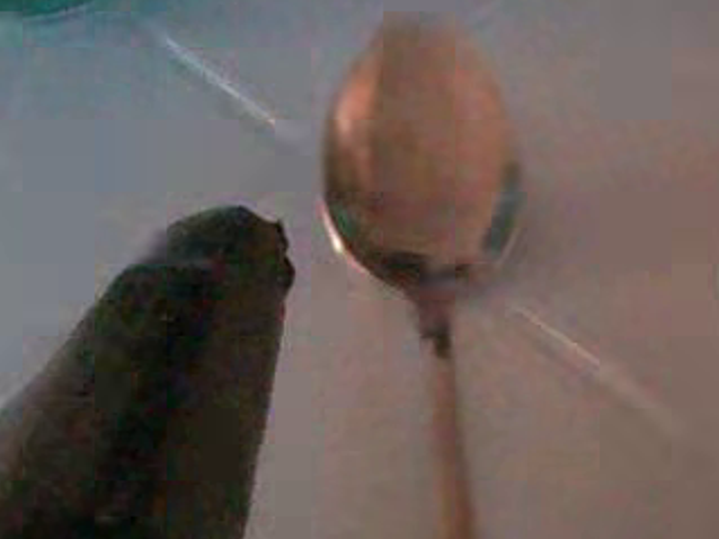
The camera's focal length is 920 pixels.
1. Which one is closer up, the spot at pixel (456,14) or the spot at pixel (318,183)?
the spot at pixel (318,183)
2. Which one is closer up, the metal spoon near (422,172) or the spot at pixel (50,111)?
the metal spoon near (422,172)
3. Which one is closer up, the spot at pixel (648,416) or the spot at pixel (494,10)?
the spot at pixel (648,416)
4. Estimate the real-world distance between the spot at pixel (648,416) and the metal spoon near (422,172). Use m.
They're about 0.061 m apart.
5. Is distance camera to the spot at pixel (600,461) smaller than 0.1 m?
no
